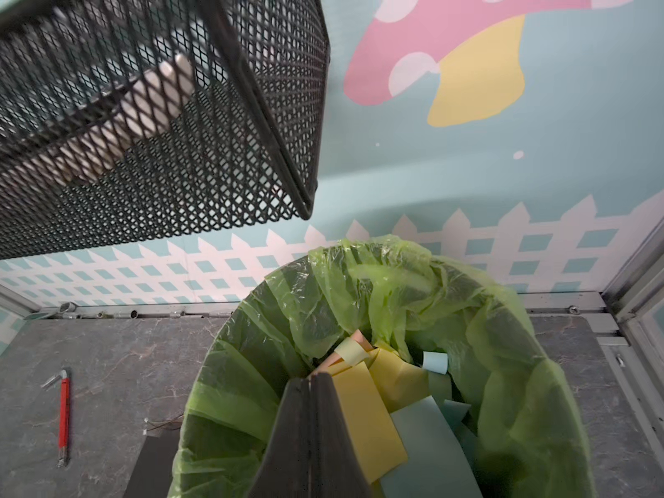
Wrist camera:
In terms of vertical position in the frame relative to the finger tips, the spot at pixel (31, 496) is further down.
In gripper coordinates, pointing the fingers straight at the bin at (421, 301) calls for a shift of 81 mm to the right and 39 mm down.
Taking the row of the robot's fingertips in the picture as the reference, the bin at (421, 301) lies above it.
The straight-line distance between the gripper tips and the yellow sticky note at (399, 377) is 189 mm.
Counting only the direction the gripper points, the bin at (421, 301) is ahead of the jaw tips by 102 mm.
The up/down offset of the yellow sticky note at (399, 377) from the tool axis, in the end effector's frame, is 128 mm down.
